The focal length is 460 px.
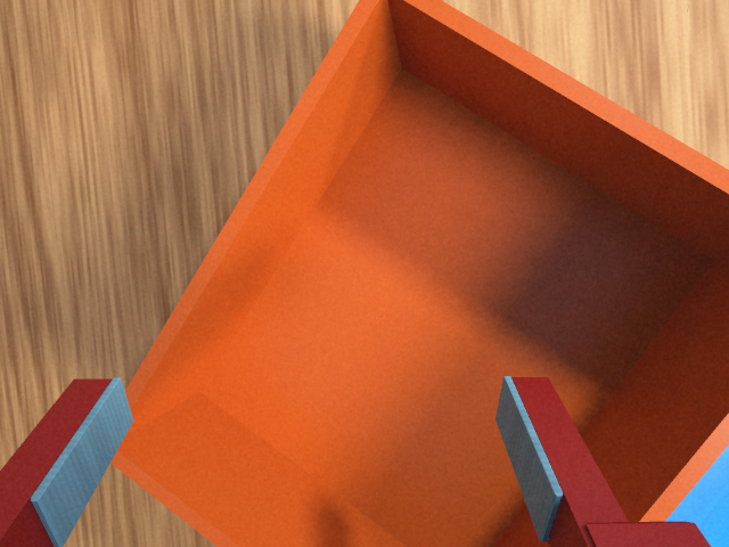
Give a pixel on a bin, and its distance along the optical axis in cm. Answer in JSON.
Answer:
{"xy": [433, 292], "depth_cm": 20.6}

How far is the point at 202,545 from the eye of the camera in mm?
234

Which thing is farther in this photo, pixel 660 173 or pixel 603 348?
pixel 603 348

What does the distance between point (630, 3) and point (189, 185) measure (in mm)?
209

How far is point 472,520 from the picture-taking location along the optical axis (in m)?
0.21

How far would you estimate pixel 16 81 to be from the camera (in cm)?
23.7

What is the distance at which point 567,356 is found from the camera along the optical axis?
7.79 inches

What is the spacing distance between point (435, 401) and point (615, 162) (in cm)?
12.1

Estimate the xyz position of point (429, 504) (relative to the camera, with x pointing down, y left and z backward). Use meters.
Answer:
(0.106, -0.030, -0.211)

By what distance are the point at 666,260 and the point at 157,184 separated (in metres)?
0.23

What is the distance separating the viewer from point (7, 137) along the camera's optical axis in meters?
0.24

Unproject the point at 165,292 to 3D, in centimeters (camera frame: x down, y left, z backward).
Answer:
(0.9, 9.9, -23.0)

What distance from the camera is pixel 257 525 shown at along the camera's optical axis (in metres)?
0.17

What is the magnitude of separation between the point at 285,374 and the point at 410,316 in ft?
0.22

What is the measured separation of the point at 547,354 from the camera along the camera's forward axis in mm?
199

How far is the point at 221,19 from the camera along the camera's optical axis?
21.8cm

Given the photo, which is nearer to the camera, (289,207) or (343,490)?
(289,207)
